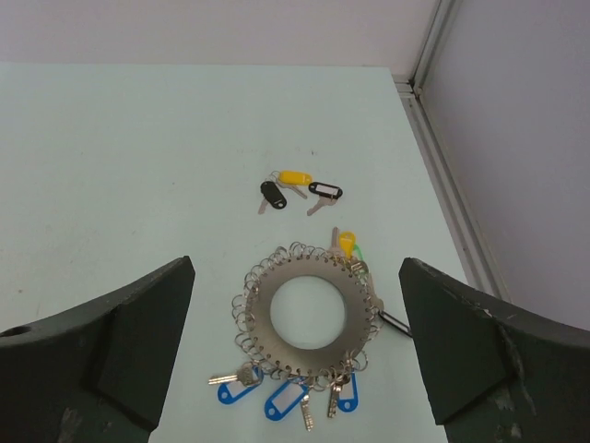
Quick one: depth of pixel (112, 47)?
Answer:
approximately 25 inches
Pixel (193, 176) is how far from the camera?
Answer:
approximately 20 inches
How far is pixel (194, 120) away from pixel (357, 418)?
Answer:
approximately 19 inches
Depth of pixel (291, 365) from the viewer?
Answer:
approximately 15 inches
